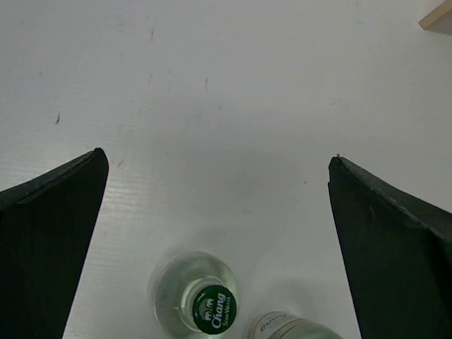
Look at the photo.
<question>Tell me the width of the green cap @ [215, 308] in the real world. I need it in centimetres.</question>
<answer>Maybe 2.6 cm.</answer>
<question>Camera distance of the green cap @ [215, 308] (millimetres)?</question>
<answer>Roughly 225 mm.</answer>
